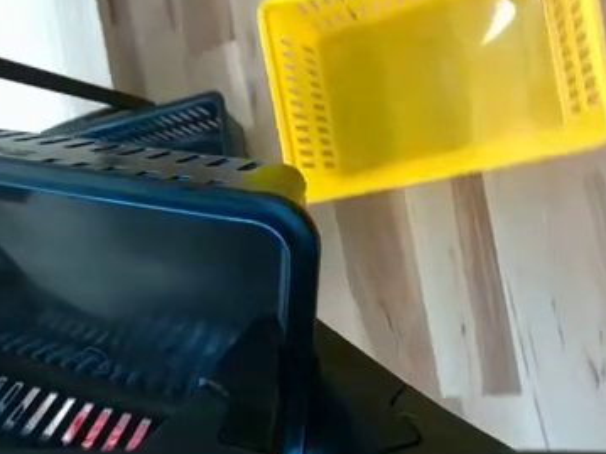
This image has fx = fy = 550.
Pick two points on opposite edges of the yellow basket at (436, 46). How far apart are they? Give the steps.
True size ≈ 15.4 cm
Opposite edges: (270, 90), (603, 26)
Size in the image = sqrt((603 - 270)^2 + (90 - 26)^2) = 339 px
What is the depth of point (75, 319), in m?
0.16
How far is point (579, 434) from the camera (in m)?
0.30
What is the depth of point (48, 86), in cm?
30.5
